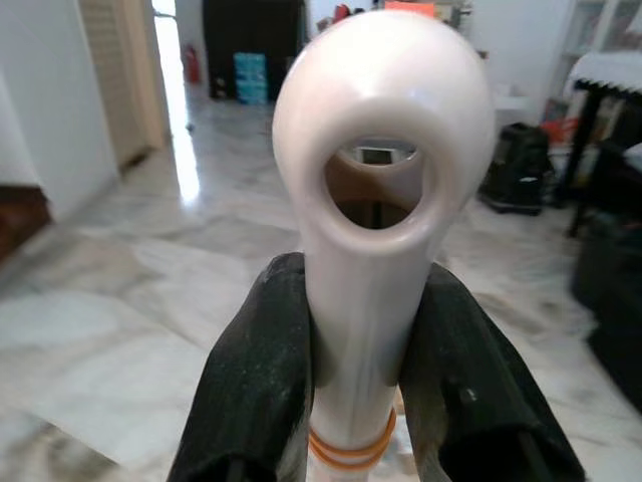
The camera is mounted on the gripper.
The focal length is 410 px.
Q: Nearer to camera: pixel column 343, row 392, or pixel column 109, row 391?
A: Pixel column 343, row 392 is closer to the camera.
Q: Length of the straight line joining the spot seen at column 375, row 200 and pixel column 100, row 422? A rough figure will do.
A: I get 1042 millimeters.
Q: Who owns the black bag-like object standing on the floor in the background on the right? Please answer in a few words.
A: The photo cannot tell.
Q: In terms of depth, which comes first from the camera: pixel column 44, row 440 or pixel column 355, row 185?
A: pixel column 355, row 185
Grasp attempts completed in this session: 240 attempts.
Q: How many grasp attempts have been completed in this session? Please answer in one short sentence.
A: A total of 240 attempts have been completed in this session.
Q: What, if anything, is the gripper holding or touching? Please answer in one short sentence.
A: The gripper is holding a white, handle-like rod with a rounded end that has a hole through it.
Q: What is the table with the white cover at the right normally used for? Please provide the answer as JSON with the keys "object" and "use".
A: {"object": "table", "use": "holding items on a raised flat surface"}
